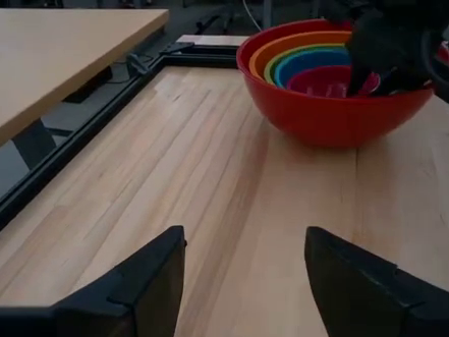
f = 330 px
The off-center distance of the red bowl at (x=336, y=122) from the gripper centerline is 11.4 cm to the right.
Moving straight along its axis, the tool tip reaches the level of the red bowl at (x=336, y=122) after 26.8 cm.
